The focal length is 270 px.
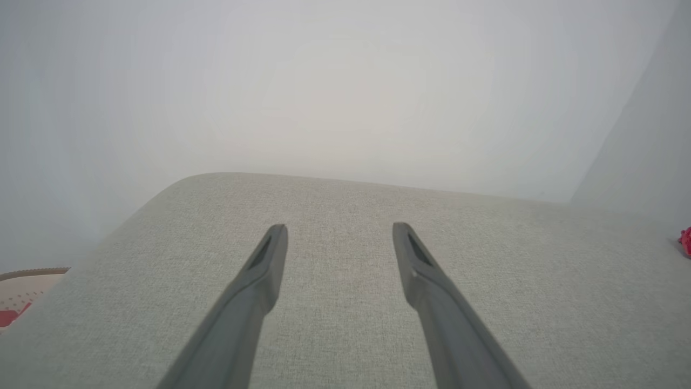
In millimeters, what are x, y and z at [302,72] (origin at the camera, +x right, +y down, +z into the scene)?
(-87, -245, 568)

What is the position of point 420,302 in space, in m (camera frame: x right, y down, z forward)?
(0.022, 0.033, 0.075)

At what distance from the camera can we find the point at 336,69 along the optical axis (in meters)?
0.567

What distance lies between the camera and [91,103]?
23.33 inches

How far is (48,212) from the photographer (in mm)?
638

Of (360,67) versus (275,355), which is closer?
(275,355)

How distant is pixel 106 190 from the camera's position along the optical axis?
0.706 meters

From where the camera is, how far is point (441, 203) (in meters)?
0.445

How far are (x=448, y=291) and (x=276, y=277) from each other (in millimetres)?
54

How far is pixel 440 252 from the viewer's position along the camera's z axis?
0.333m

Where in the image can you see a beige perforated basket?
(24, 286)

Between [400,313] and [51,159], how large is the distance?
889mm

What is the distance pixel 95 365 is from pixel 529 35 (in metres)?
0.815

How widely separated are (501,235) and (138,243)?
48.1 cm

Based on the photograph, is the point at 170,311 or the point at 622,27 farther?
the point at 622,27

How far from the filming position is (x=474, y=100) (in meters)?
0.610

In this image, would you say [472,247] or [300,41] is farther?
[300,41]

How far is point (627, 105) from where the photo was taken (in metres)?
0.616
